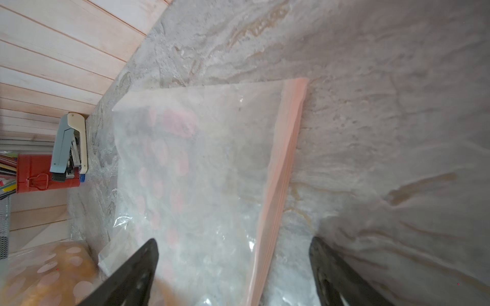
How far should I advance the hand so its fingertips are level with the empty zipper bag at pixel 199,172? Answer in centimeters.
7.5 centimeters.
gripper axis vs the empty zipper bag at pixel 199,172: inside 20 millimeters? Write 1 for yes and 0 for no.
0
